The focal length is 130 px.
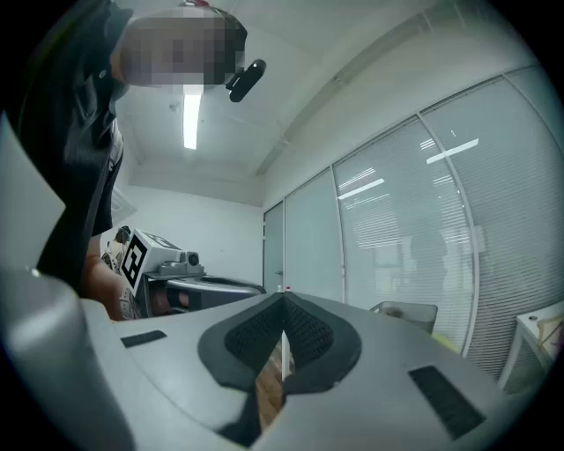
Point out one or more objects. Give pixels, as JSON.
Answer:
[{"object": "basket", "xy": [404, 314]}]

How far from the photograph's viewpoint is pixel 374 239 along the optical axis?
3.387ft

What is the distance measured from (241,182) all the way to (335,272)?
2799 millimetres

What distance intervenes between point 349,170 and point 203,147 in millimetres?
2765

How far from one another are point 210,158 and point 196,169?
1.263 feet

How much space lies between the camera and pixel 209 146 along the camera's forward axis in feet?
7.567

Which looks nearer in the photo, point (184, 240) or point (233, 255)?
point (184, 240)

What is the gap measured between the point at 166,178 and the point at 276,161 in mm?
2439

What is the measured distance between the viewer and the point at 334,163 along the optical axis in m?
1.496

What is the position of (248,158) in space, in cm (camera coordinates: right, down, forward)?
(-76.5, -156.6, 281.8)

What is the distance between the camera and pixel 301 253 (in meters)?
1.841

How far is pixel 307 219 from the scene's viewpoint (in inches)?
71.88

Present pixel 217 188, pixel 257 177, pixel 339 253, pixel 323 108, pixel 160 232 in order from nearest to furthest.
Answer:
pixel 339 253 → pixel 323 108 → pixel 160 232 → pixel 217 188 → pixel 257 177

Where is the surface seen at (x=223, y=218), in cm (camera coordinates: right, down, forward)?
(-124.0, -17.5, 267.0)

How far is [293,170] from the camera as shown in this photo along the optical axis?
2.286 meters

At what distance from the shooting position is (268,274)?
2638 millimetres

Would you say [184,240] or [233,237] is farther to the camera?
[233,237]

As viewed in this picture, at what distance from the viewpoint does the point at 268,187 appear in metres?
3.122
